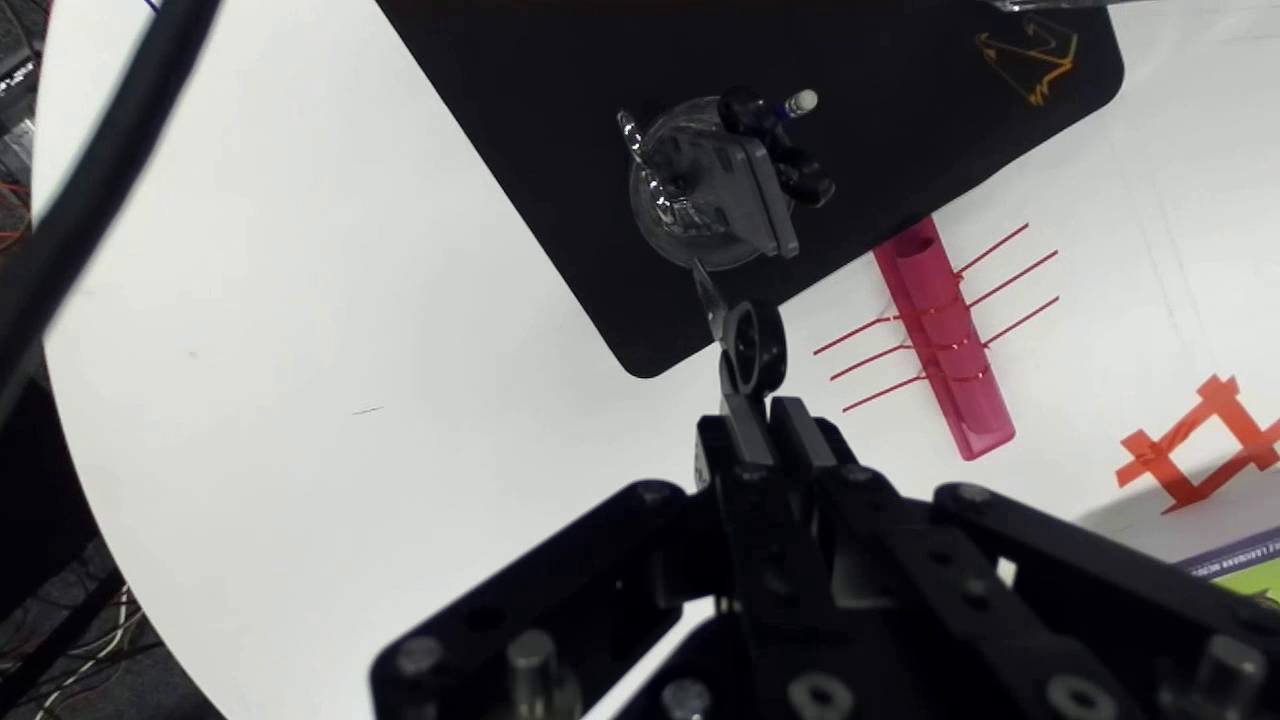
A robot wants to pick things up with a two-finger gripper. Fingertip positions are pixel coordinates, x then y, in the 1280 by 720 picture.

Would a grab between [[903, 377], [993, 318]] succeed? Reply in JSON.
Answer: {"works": true}

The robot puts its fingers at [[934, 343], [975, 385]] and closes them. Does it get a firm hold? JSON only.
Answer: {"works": false, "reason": "too_narrow"}

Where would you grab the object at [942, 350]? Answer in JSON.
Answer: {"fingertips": [[914, 368], [985, 330]]}

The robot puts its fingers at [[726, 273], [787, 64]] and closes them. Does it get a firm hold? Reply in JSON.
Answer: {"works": true}

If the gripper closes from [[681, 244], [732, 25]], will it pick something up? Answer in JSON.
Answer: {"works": false, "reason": "slips"}

